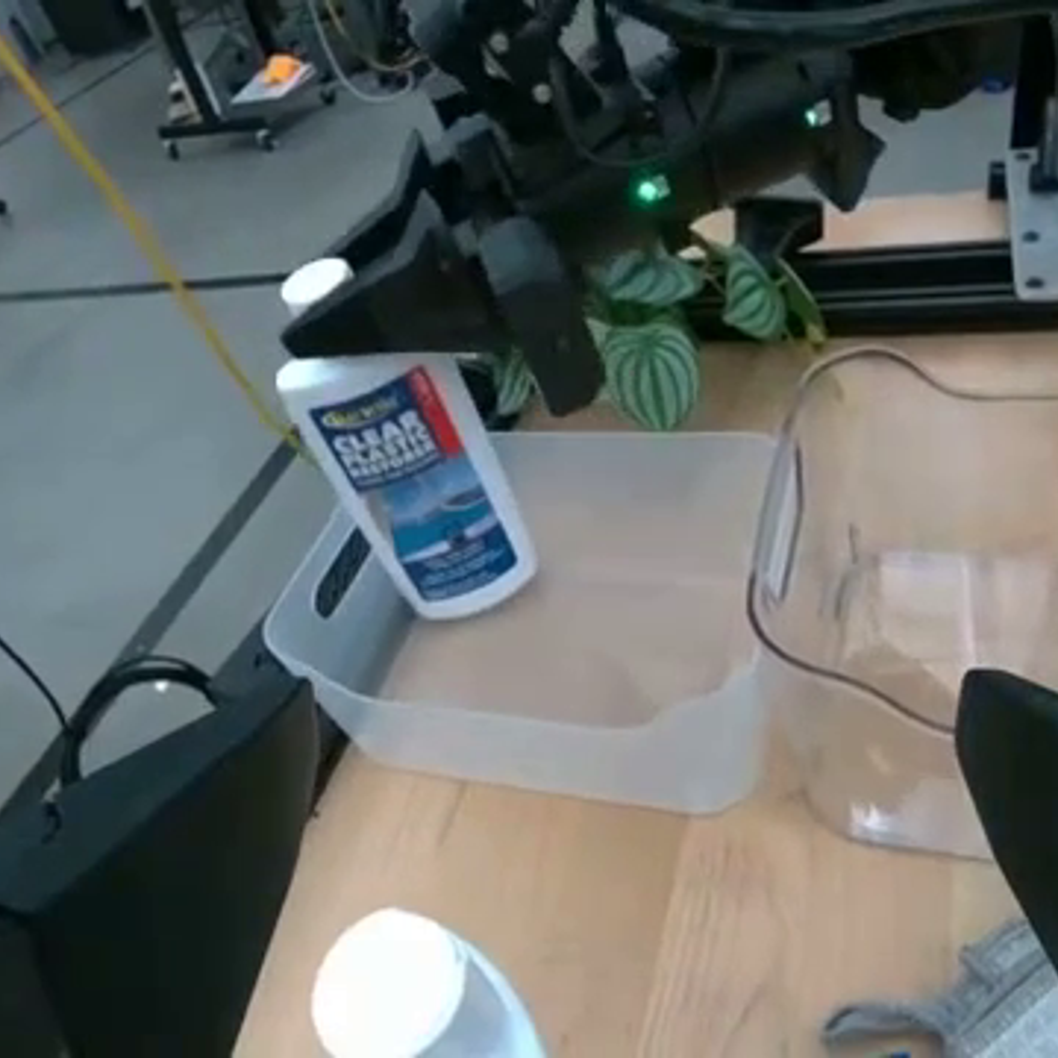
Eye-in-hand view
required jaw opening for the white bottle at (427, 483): 3 inches
